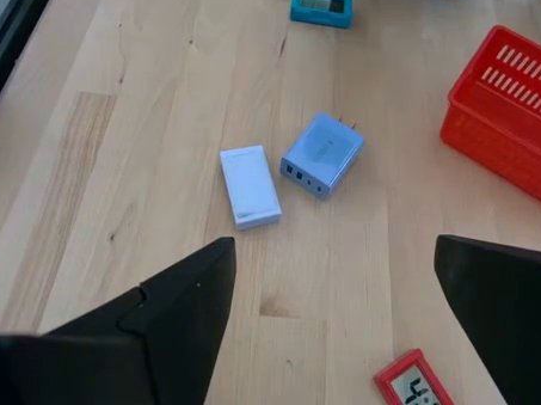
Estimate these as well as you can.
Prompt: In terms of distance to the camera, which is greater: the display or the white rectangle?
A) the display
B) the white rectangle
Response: B

